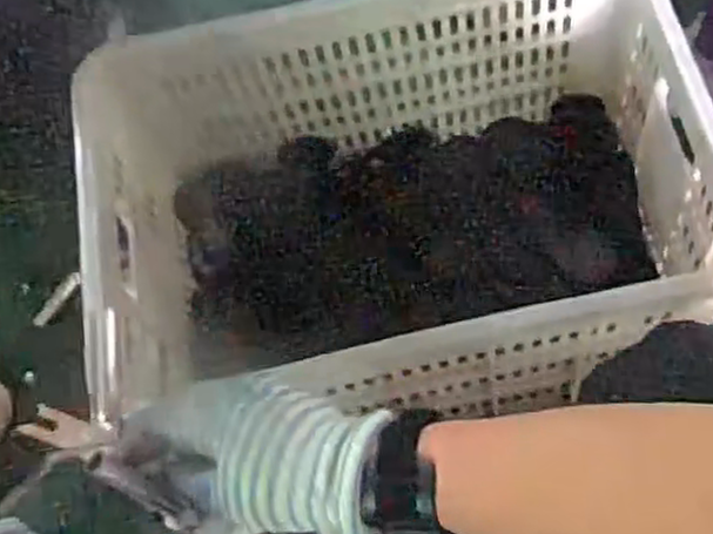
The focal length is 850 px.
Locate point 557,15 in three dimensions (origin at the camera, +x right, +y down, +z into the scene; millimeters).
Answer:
(202, -251, 841)

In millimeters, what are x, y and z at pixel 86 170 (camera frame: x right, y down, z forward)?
(-224, -81, 755)

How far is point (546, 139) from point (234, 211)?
36.4cm

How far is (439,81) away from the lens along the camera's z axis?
2.970 feet

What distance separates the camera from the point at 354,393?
28.55 inches

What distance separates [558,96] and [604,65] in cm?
7.3

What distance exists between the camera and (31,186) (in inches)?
43.46

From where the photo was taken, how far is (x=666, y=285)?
2.245 feet

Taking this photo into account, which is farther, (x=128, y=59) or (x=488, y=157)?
(x=488, y=157)

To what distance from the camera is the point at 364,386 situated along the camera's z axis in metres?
0.726

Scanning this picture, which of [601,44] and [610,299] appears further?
[601,44]

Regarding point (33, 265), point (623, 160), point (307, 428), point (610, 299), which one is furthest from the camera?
point (33, 265)

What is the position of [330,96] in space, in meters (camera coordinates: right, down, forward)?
(-0.024, -0.176, 0.900)

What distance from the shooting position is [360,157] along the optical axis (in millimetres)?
979

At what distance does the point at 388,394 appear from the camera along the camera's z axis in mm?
725

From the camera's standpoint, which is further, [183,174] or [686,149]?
[183,174]

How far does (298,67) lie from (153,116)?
15.3 cm

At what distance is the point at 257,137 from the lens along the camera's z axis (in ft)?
3.098

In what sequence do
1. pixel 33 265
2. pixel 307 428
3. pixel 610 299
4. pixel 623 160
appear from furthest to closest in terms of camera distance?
1. pixel 33 265
2. pixel 623 160
3. pixel 610 299
4. pixel 307 428

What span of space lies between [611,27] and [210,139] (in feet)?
1.409

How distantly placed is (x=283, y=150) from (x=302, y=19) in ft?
0.566

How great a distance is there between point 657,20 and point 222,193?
483 mm

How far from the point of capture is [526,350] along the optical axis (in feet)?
2.379
